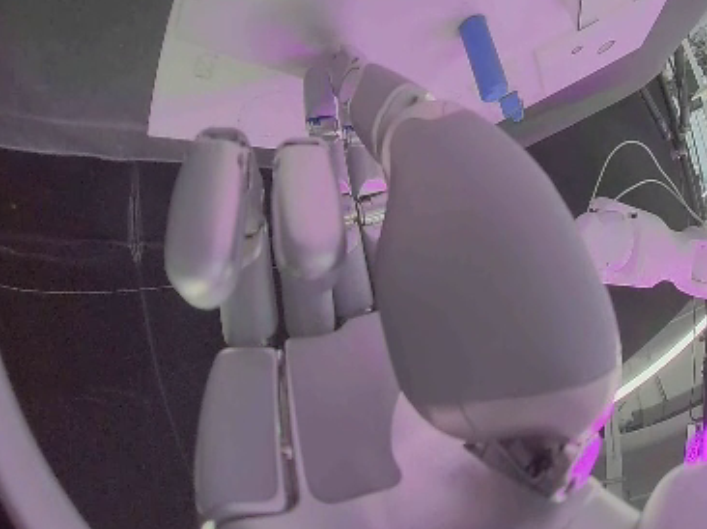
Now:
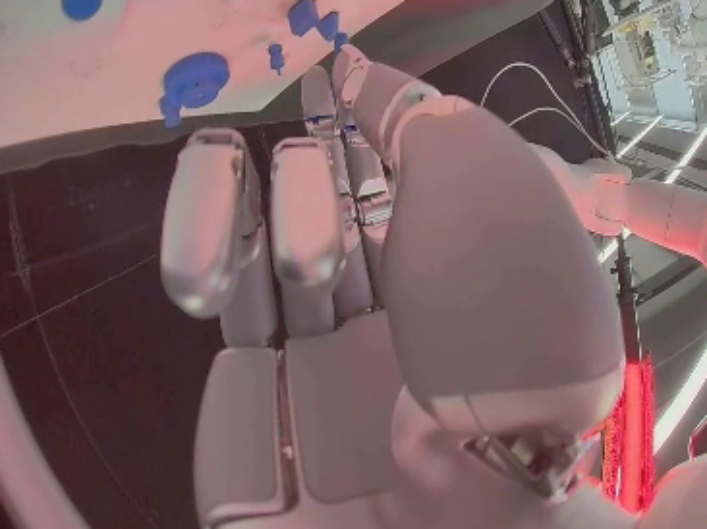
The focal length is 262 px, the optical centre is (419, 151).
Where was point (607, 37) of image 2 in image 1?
[696, 101]
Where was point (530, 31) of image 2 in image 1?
[632, 108]
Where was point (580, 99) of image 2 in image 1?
[677, 171]
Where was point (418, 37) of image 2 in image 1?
[549, 116]
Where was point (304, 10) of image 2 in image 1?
[511, 101]
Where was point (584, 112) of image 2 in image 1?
[681, 184]
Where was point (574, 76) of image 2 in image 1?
[671, 148]
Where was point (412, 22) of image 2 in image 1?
[552, 106]
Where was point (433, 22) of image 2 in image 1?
[565, 105]
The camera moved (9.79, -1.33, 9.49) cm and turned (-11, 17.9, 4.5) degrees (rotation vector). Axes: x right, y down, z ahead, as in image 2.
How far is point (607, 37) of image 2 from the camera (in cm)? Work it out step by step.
In image 1: (696, 101)
Lens distortion: too large to triangulate
Depth by eye ≈ 268.3 cm
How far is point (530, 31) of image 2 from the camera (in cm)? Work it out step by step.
In image 1: (632, 108)
Lens distortion: too large to triangulate
Depth by eye ≈ 66.2 cm
